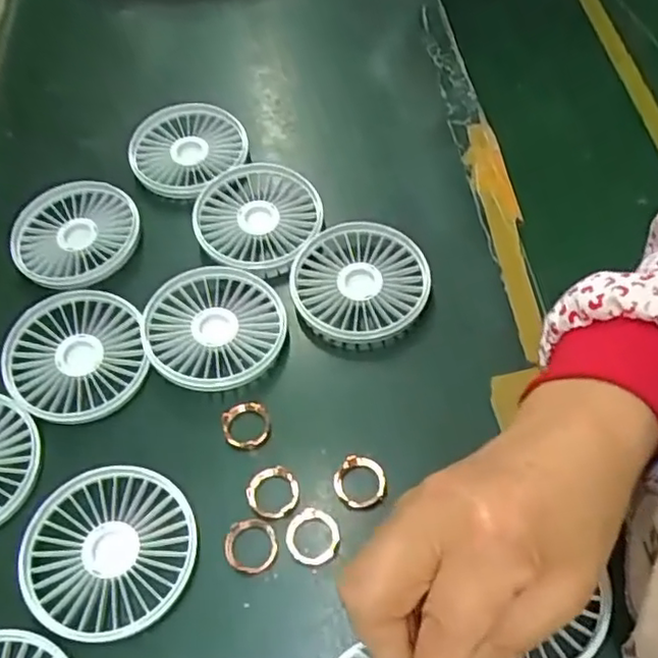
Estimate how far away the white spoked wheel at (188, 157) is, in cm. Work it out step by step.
Endpoints: (128, 149), (248, 149)
Real size ~ 9.0 cm
Size in the image = 248 - 128 = 120 px
Focal length ~ 670 px
Distance = focal length * real size / size in the image = 670 * 9.0 / 120 = 50.2 cm
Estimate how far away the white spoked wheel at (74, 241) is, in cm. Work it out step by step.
Endpoints: (9, 235), (139, 234)
Real size ~ 9.0 cm
Size in the image = sqrt((139 - 9)**2 + (235 - 234)**2) = 130 px
Distance = focal length * real size / size in the image = 670 * 9.0 / 130 = 46.4 cm
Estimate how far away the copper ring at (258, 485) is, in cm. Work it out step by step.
Endpoints: (245, 493), (299, 493)
Real size ~ 3.0 cm
Size in the image = 299 - 245 = 54 px
Distance = focal length * real size / size in the image = 670 * 3.0 / 54 = 37.2 cm
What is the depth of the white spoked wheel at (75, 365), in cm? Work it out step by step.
Endpoints: (0, 358), (148, 359)
Real size ~ 9.2 cm
Size in the image = sqrt((148 - 0)**2 + (359 - 358)**2) = 148 px
Distance = focal length * real size / size in the image = 670 * 9.2 / 148 = 41.6 cm
